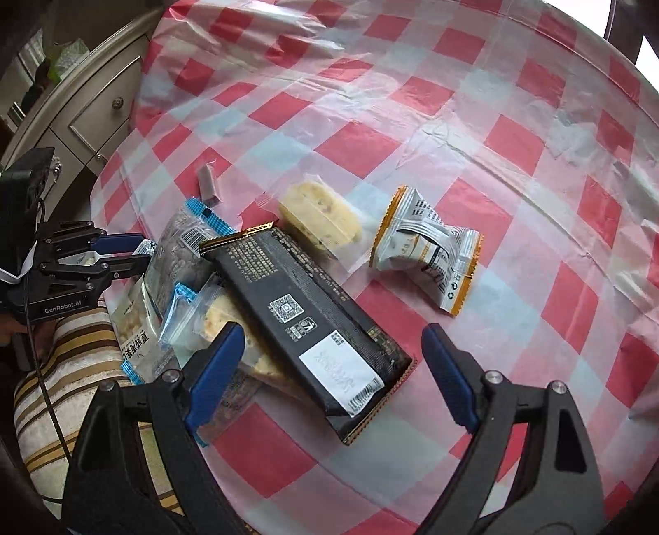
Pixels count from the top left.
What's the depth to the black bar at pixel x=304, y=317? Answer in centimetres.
12.5cm
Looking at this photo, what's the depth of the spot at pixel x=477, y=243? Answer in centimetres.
15.0cm
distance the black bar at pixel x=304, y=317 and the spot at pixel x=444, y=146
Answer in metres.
0.184m
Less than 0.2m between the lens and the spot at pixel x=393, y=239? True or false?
true
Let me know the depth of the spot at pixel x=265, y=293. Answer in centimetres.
12.6cm
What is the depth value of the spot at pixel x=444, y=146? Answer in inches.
7.6in
